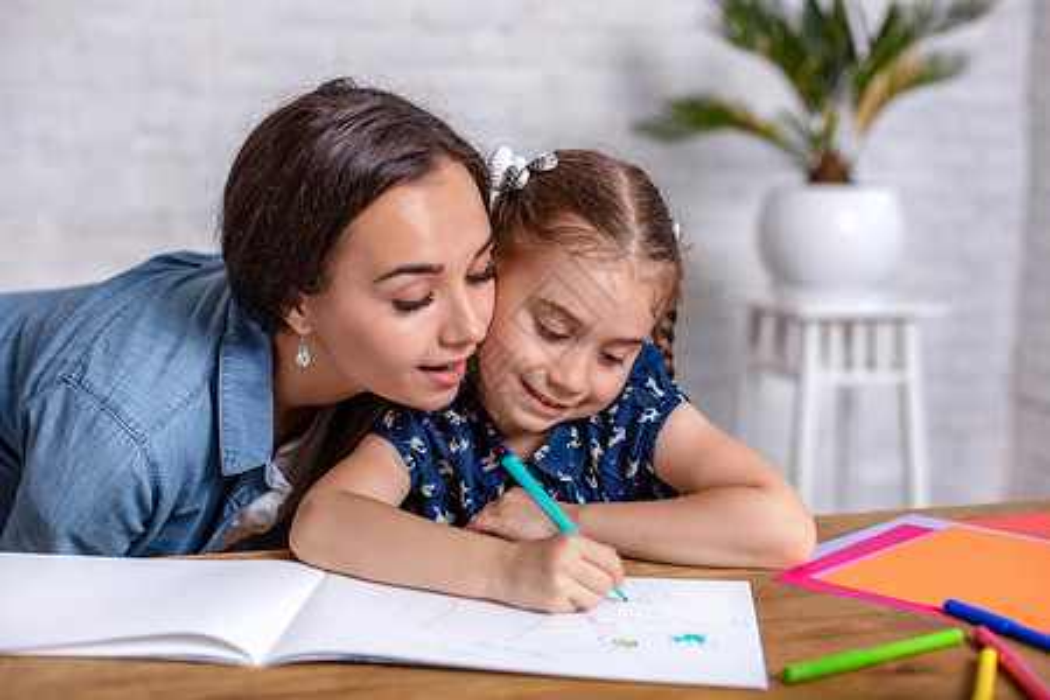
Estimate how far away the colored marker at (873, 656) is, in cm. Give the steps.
Edges: (780, 677), (964, 632)
True span across the line of sight ≈ 12.4 cm
Span in pixels = √((964 - 780)² + (677 - 632)²) = 189 px
Focal length ≈ 1020 px
Distance from the camera = focal length · true span / span in pixels = 1020 · 12.4 / 189 = 66.9 cm
